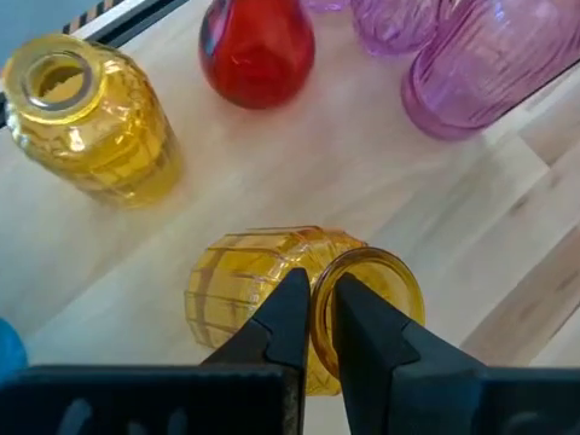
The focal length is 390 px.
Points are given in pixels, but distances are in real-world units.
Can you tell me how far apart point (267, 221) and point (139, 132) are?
0.10 metres

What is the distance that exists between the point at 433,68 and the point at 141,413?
0.24 metres

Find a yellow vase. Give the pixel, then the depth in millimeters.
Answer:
(86, 115), 145 millimeters

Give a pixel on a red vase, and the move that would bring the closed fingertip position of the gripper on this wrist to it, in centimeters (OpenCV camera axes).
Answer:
[255,51], offset (-2.7, -10.5, 9.2)

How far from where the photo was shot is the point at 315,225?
0.788ft

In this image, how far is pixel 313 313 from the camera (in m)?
0.09

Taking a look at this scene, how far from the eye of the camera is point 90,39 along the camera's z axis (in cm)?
27.7

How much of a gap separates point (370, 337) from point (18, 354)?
21.5 centimetres

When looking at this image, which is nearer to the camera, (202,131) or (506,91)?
(506,91)

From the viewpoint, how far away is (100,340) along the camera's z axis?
0.707 ft

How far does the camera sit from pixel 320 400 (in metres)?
0.26

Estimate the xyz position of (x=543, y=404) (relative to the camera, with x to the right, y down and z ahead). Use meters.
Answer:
(0.023, 0.017, 0.036)

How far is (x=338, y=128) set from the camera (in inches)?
9.99

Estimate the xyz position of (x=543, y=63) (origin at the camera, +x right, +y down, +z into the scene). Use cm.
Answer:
(11.9, -7.3, 18.4)

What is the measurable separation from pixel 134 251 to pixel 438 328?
211 millimetres

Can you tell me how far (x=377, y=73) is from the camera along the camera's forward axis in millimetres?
264

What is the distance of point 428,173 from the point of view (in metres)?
0.25

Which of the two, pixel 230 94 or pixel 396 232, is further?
pixel 396 232

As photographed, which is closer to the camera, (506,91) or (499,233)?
(506,91)
